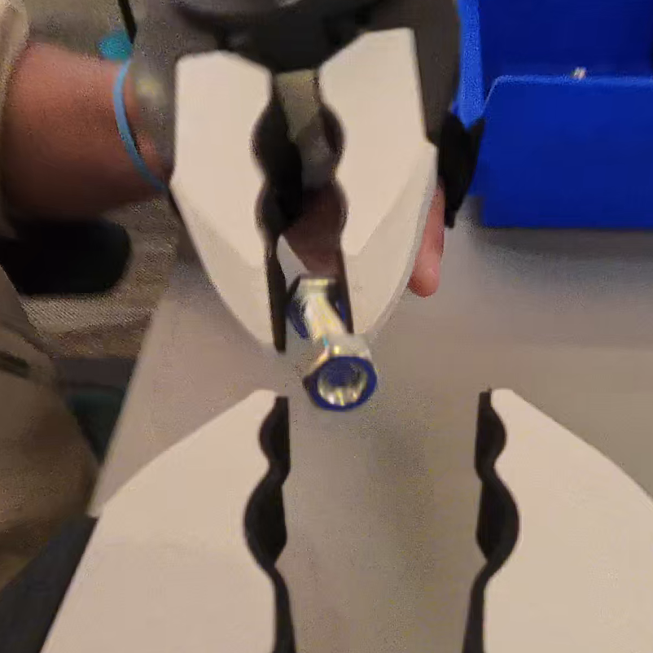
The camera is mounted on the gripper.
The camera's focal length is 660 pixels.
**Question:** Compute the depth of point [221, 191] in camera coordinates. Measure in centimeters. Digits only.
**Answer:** 18.1

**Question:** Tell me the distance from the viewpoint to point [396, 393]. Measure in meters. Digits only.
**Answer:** 0.350

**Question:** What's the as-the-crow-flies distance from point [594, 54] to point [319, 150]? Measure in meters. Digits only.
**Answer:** 0.381

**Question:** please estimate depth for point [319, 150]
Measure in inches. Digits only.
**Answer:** 9.3

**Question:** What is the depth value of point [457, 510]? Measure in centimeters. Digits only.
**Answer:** 30.1

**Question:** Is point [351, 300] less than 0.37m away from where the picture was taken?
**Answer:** Yep

